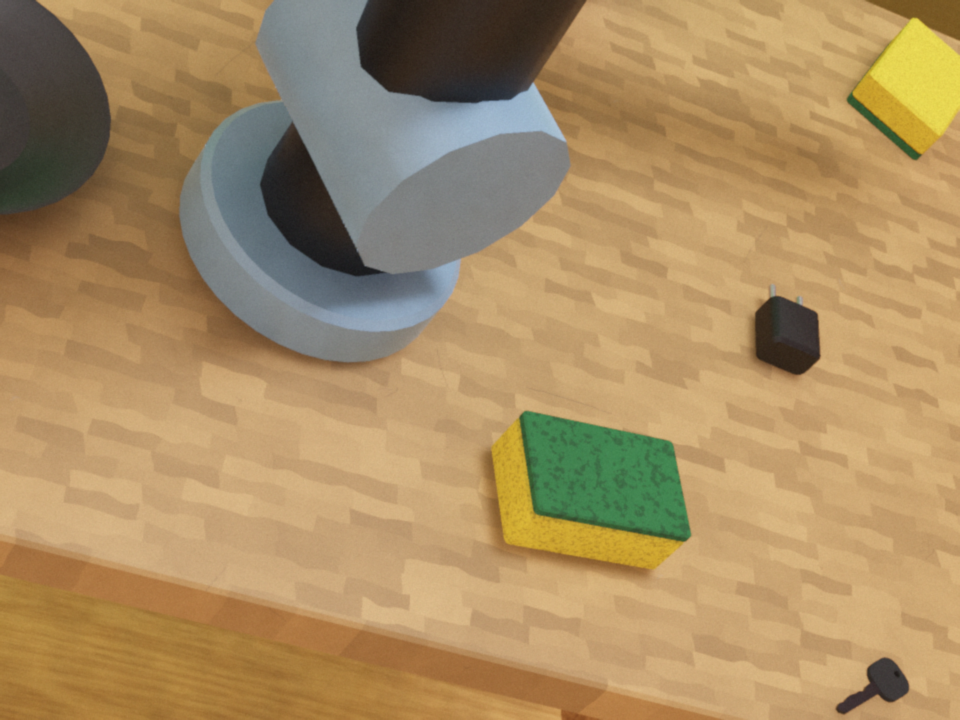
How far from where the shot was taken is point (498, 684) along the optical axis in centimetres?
96.6

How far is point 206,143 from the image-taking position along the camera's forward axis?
3.302 ft

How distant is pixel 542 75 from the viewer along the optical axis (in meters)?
1.22

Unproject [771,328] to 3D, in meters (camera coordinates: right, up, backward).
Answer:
(0.165, 0.018, -1.154)

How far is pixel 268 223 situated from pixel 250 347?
0.06 metres

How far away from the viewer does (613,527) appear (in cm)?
98.8

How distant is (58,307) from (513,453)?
0.753 ft

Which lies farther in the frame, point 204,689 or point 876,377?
point 204,689

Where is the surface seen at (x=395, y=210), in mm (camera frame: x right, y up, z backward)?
(-38, 67, -911)

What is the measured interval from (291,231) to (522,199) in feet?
0.37

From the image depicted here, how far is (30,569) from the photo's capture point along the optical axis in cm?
87.5

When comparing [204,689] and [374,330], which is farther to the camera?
[204,689]

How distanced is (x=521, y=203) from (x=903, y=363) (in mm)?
364

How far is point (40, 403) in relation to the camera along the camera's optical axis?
35.57 inches

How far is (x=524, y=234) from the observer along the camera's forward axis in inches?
44.33

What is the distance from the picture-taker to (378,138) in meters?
0.90

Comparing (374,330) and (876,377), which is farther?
(876,377)
